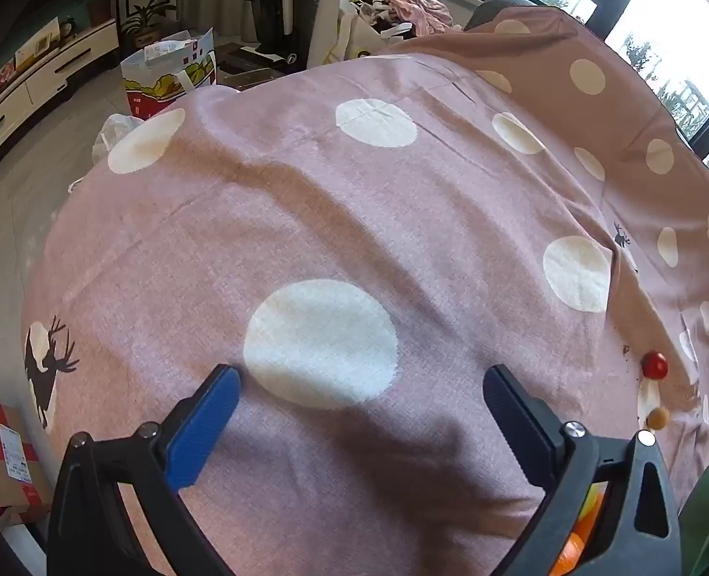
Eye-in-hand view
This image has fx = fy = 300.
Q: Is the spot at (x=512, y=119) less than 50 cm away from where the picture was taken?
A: yep
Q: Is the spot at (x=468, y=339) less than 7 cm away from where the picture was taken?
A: nope
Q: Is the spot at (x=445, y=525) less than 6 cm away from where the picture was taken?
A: nope
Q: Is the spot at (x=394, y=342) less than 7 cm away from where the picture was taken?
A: nope
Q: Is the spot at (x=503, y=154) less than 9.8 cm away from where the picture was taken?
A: nope
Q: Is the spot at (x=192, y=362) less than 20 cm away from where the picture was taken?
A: yep
